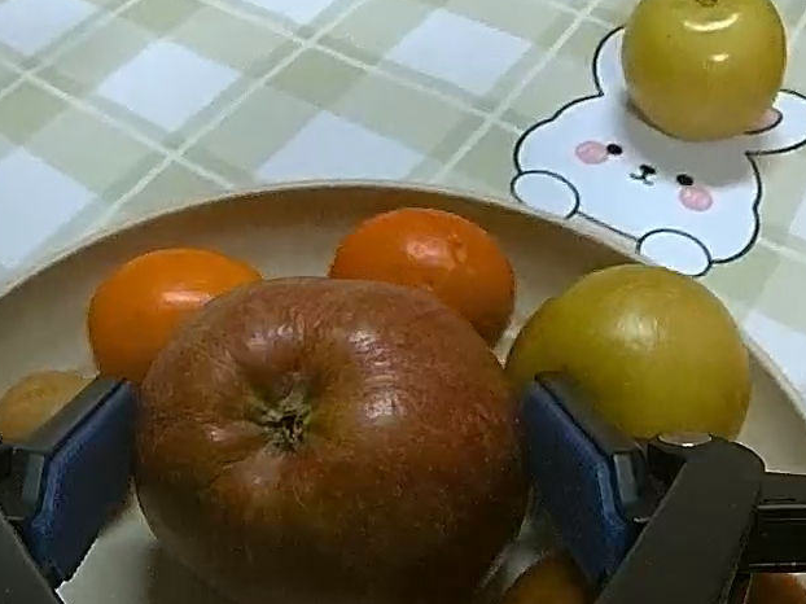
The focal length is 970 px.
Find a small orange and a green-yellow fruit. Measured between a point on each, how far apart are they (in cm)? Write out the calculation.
Small orange: at (437, 252), depth ≈ 19.0 cm
Green-yellow fruit: at (645, 345), depth ≈ 16.5 cm
Difference across the image ≈ 3.9 cm
Depth difference = 19.0 − 16.5 = 2.5 cm
Straight-line distance = √(difference across the image² + depth difference²) = √(3.9² + 2.5²) = 4.6 cm
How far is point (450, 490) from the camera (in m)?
0.122
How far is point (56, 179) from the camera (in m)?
0.268
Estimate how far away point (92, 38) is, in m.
0.315
